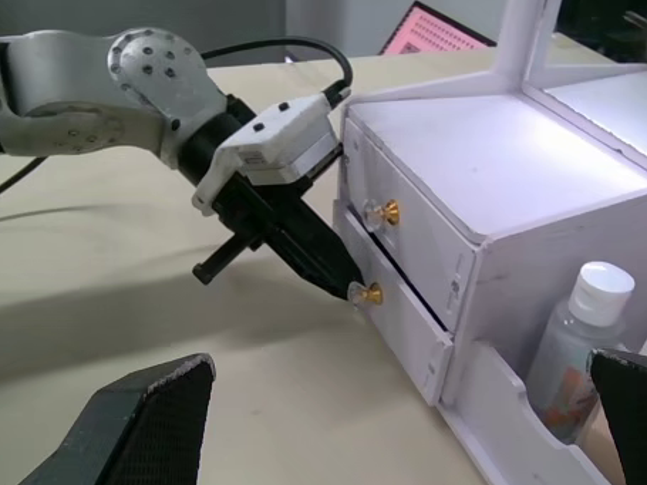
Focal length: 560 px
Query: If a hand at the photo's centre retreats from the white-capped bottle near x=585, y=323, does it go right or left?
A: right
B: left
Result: B
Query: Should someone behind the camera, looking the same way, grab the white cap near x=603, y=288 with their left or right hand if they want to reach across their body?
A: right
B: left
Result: B
